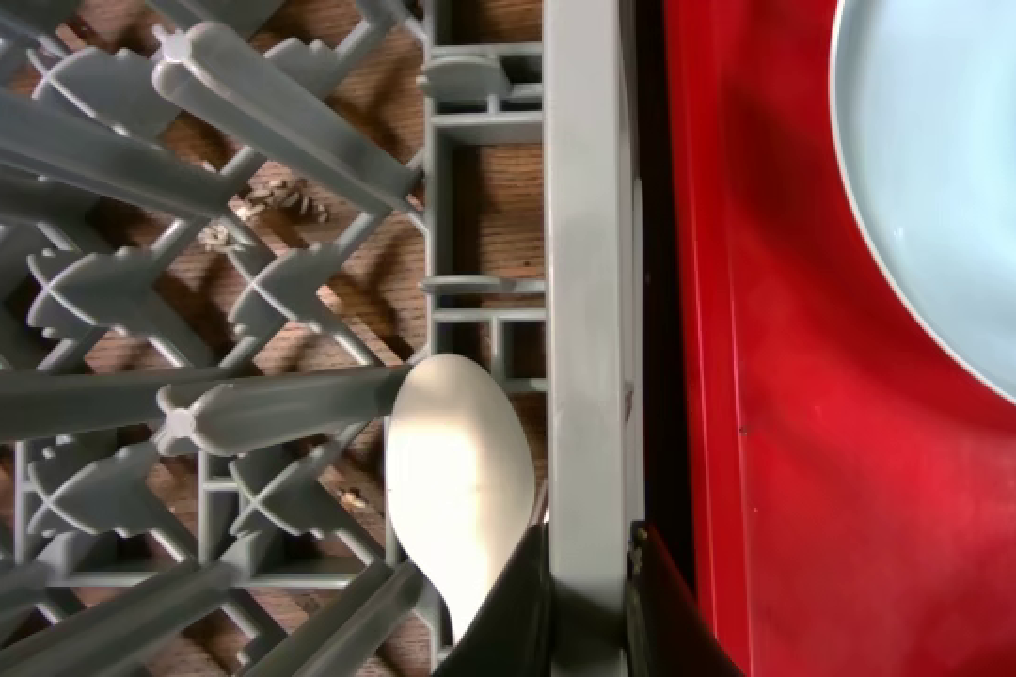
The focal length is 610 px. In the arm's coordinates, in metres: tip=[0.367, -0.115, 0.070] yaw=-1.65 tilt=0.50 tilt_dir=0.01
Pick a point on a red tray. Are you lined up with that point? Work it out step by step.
Red tray: at (785, 469)
Going straight down, the gripper lands at: (592, 556)
Gap right in the picture ≈ 0.048 m
Gap up in the picture ≈ 0.003 m
Picture right, in the arm's axes = (cos(yaw), sin(yaw)) = (cos(-1.65), sin(-1.65)) = (-0.079, -0.997)
Picture up, in the arm's axes = (-sin(yaw), cos(yaw)) = (0.997, -0.079)
Move = gap right × picture right + gap up × picture up = 0.048 × (-0.079, -0.997) + 0.003 × (0.997, -0.079) = (-0.001, -0.048) m
New position = tip + move = (0.367, -0.115) + (-0.001, -0.048) = (0.366, -0.163) m
Distance to move = √((-0.001)² + (-0.048)²) = 0.048 m
Lined up (within 0.02 m)? 0.048 ≥ 0.02, so no
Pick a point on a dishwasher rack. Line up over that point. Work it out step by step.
Dishwasher rack: at (587, 283)
Going straight down, the gripper lands at: (592, 556)
Gap right in the picture ≈ 0.000 m
Gap up in the picture ≈ 0.040 m
Picture right, in the arm's axes = (cos(yaw), sin(yaw)) = (cos(-1.65), sin(-1.65)) = (-0.079, -0.997)
Picture up, in the arm's axes = (-sin(yaw), cos(yaw)) = (0.997, -0.079)
Move = gap right × picture right + gap up × picture up = 0.000 × (-0.079, -0.997) + 0.040 × (0.997, -0.079) = (0.040, -0.003) m
New position = tip + move = (0.367, -0.115) + (0.040, -0.003) = (0.407, -0.118) m
Distance to move = √(0.040² + (-0.003)²) = 0.040 m
Lined up to begin with (within 0.02 m)? 0.040 ≥ 0.02, so no
